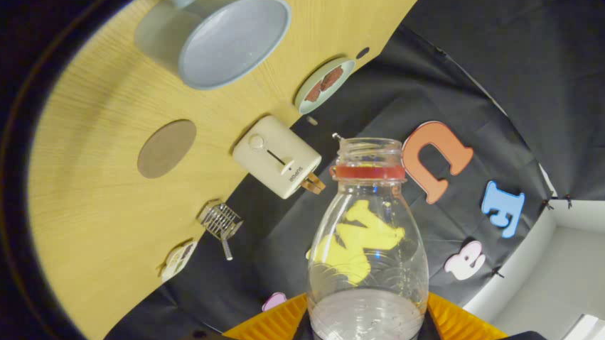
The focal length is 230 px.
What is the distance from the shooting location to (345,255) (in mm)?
88

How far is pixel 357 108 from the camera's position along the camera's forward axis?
805mm

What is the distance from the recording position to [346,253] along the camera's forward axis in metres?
0.088

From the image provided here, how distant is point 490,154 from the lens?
2.667 ft

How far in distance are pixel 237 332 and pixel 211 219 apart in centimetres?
52.6

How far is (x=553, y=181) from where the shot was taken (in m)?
0.742

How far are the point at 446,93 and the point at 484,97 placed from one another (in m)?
0.228

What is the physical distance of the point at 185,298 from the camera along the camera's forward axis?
2.768 feet

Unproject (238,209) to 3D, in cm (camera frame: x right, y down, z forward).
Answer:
(-23.7, 15.4, 81.6)

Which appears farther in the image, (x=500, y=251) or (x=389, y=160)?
(x=500, y=251)

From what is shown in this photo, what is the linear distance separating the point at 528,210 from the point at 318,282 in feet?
4.768

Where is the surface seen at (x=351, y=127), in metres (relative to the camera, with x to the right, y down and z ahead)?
(0.167, -0.177, 0.809)

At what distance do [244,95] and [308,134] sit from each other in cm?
48.0

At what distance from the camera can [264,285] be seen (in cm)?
83.7

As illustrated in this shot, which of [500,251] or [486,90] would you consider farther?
[500,251]

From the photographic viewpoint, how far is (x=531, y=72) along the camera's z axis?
0.478m
